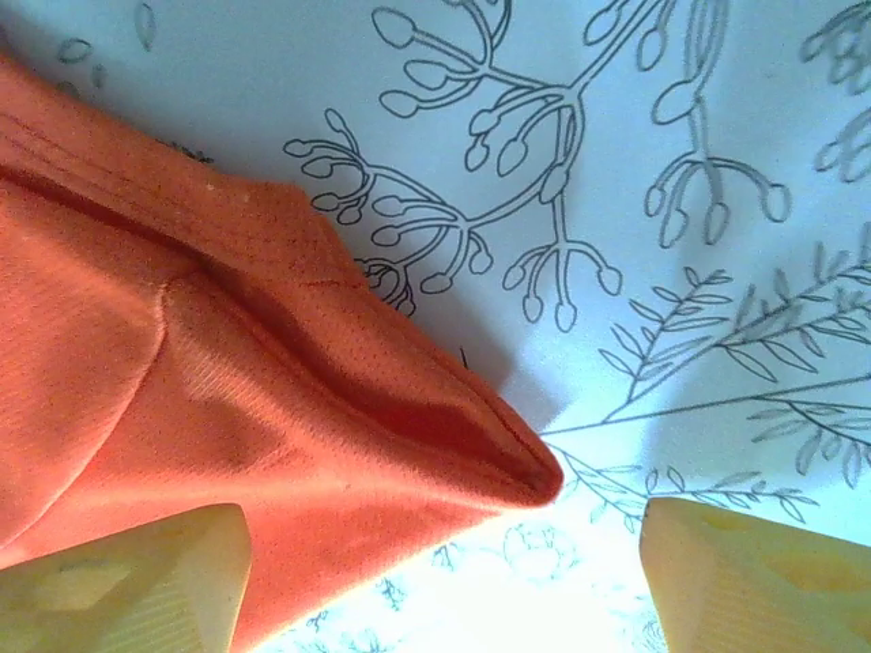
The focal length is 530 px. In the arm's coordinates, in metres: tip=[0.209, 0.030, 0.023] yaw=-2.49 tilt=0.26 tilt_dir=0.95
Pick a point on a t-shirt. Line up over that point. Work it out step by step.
T-shirt: pixel (340, 408)
Going straight down, the gripper lands at: (451, 509)
Gap right in the picture ≈ -0.021 m
Gap up in the picture ≈ 0.019 m
Picture right, in the arm's axes = (cos(yaw), sin(yaw)) = (cos(-2.49), sin(-2.49)) = (-0.795, -0.606)
Picture up, in the arm's axes = (-sin(yaw), cos(yaw)) = (0.606, -0.795)
Move = gap right · picture right + gap up · picture up = -0.021 · (-0.795, -0.606) + 0.019 · (0.606, -0.795) = (0.028, -0.002) m
Target = tip + move = (0.209, 0.030) + (0.028, -0.002) = (0.237, 0.028) m
Length of the move = √(0.028² + (-0.002)²) = 0.028 m
Lined up to begin with (within 0.02 m)? 0.028 ≥ 0.02, so no
